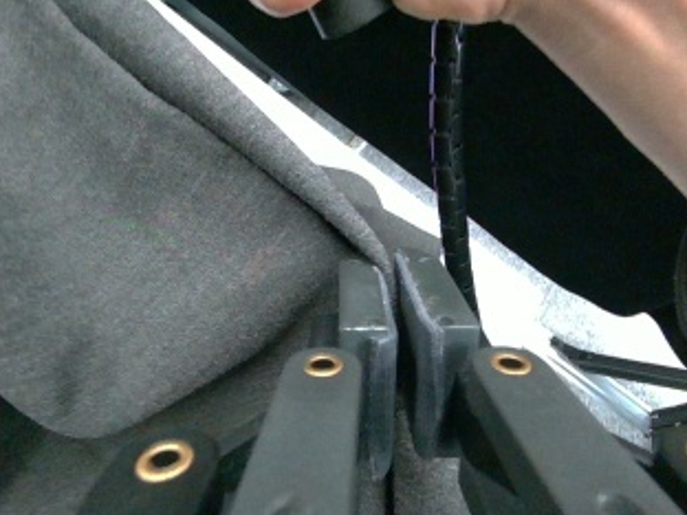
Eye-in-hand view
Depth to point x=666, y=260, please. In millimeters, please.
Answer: 1006 mm
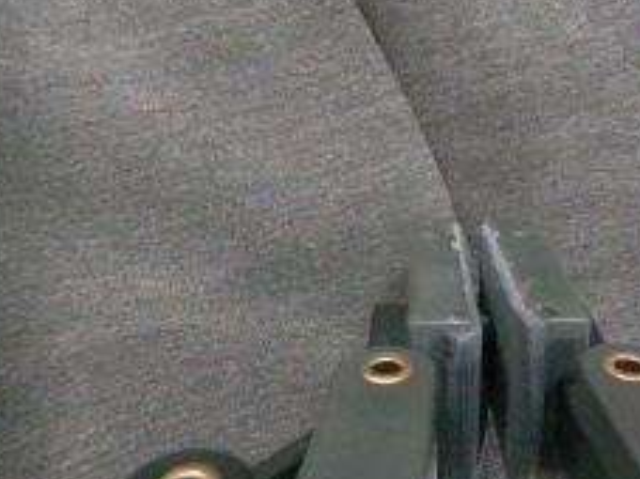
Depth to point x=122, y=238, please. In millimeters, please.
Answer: 104 mm
